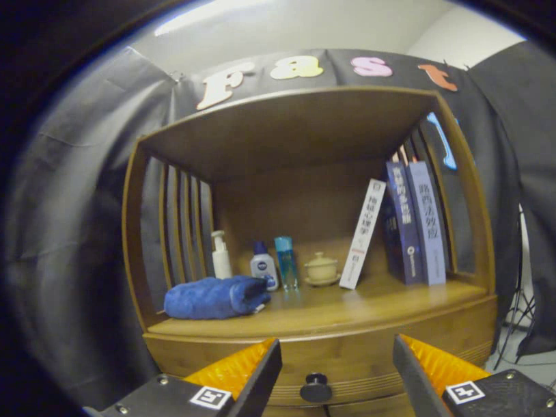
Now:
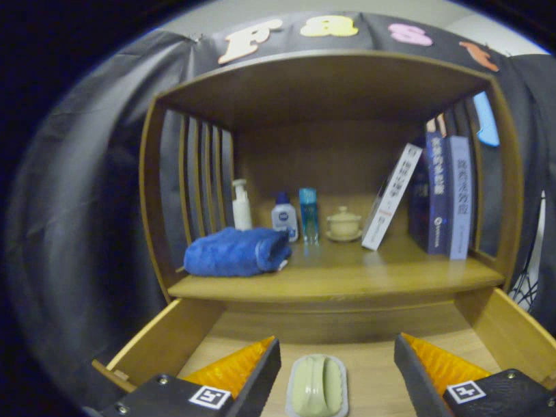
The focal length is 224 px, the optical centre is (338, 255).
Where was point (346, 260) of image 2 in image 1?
[325, 301]
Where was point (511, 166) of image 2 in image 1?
[470, 182]
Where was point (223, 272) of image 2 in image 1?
[200, 314]
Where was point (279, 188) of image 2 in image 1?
[256, 238]
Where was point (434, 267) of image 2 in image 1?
[413, 294]
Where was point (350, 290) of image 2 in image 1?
[325, 324]
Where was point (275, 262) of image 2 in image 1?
[251, 305]
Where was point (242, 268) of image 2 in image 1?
[219, 311]
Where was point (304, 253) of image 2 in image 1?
[284, 300]
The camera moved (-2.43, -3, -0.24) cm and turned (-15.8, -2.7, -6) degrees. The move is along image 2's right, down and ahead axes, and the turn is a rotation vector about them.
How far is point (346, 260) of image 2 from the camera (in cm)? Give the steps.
Match in image 1: (325, 301)
Lens distortion: too large to triangulate
Depth ≈ 39.3 cm
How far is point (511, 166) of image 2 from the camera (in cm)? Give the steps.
Match in image 1: (470, 182)
Lens distortion: too large to triangulate
Depth ≈ 22.1 cm
